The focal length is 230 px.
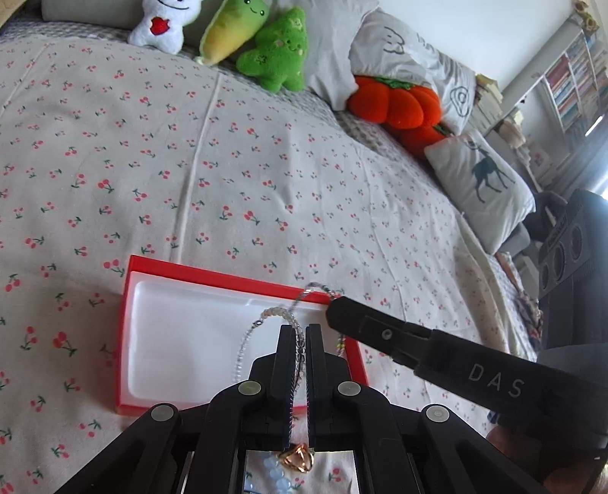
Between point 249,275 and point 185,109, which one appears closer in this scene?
point 249,275

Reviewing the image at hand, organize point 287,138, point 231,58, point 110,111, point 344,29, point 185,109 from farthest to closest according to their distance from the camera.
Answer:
1. point 344,29
2. point 231,58
3. point 287,138
4. point 185,109
5. point 110,111

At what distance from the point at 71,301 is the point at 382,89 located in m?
0.886

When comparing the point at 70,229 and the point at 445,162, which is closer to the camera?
the point at 70,229

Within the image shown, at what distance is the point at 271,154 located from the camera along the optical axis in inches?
14.57

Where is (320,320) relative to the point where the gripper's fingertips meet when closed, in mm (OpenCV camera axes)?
(15, 22, 106)

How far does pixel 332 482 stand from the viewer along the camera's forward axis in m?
0.181

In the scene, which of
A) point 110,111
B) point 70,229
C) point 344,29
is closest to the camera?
point 70,229

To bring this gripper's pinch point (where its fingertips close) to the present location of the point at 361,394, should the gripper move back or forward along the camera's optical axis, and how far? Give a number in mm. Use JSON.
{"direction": "back", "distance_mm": 58}

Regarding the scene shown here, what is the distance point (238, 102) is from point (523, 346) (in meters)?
0.743

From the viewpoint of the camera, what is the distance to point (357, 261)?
366 millimetres

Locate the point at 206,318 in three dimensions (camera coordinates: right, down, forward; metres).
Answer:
(-0.067, 0.044, 0.181)

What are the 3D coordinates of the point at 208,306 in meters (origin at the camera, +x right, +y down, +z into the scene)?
(-0.067, 0.036, 0.185)

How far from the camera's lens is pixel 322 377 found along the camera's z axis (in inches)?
3.31

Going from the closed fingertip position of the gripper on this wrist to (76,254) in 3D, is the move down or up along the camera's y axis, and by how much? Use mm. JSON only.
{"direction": "up", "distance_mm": 36}

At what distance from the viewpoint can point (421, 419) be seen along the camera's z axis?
61 mm

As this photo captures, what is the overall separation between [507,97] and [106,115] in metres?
1.724

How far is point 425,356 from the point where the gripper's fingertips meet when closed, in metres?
0.061

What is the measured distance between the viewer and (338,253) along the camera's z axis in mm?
352

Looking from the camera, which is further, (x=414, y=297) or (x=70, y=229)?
(x=414, y=297)

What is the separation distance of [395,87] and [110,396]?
3.170 feet

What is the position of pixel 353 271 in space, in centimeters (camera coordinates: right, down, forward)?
(6.2, 2.1, 35.2)

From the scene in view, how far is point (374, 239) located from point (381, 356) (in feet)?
0.662

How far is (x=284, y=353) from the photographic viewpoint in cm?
9.7

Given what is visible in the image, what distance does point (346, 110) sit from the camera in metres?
0.786

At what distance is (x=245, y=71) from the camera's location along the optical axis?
0.488 metres

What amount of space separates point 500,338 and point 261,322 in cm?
47.5
